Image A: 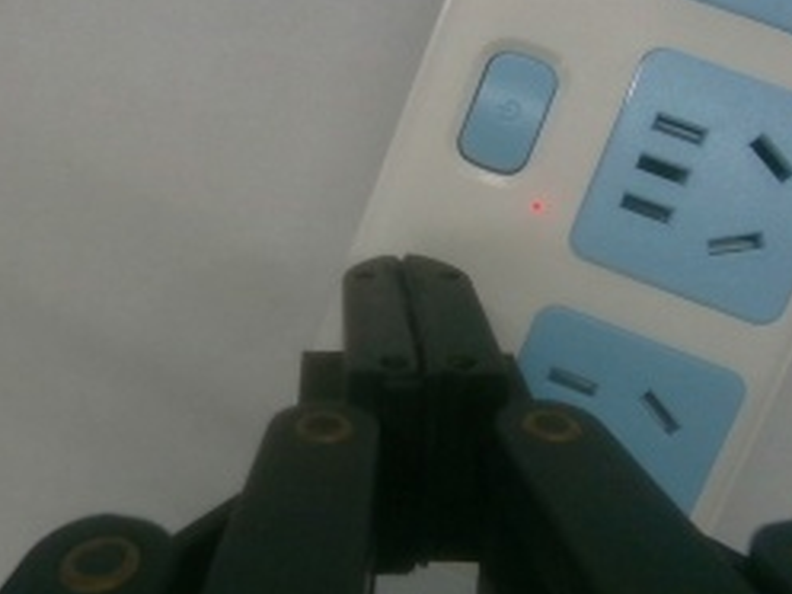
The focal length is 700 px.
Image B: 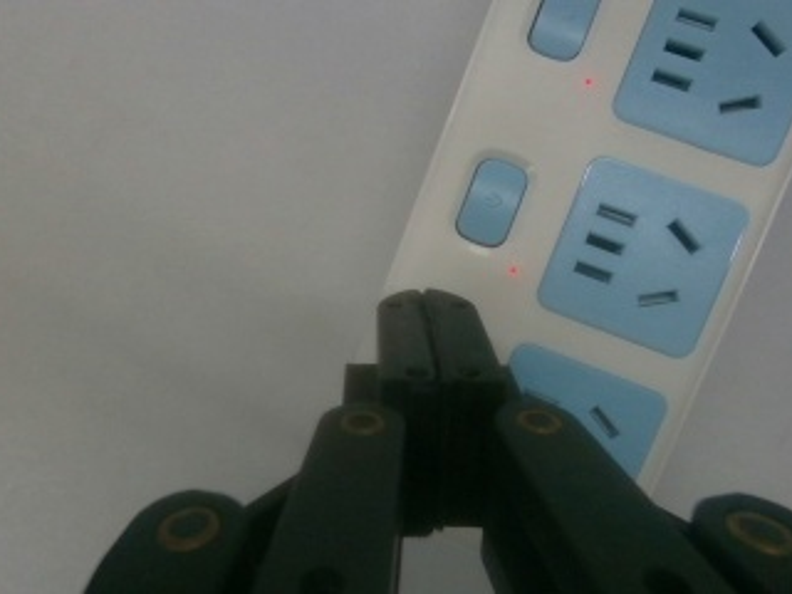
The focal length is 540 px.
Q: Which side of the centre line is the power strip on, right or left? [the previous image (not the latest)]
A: Right.
